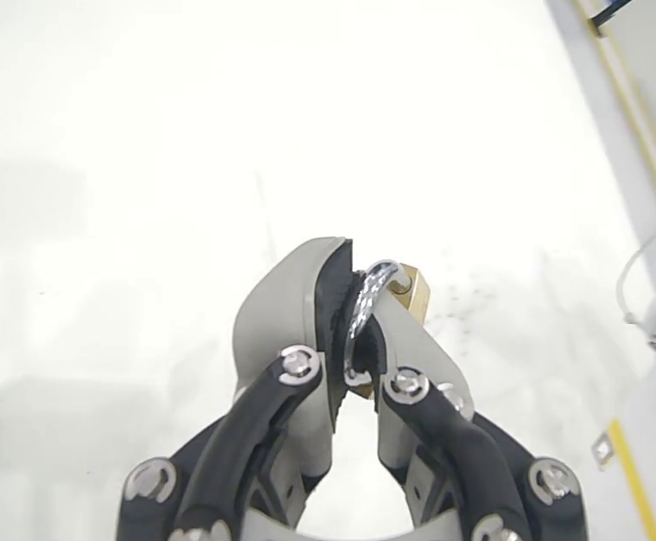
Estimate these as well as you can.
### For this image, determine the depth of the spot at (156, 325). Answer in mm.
about 228 mm

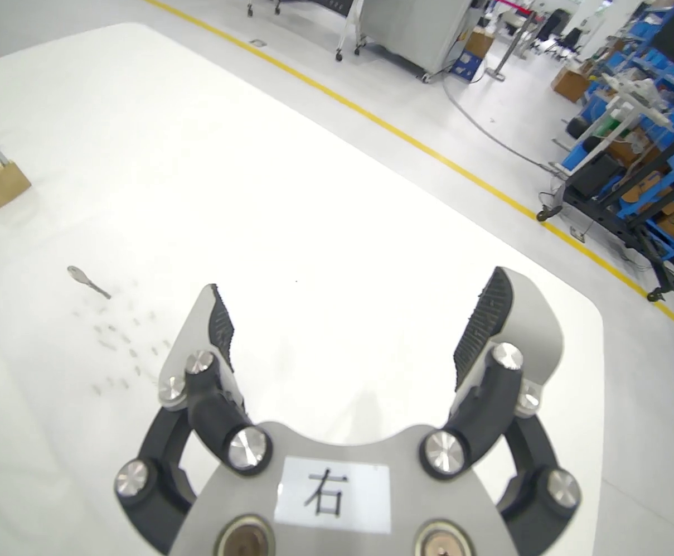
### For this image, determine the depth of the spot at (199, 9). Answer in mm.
about 2080 mm

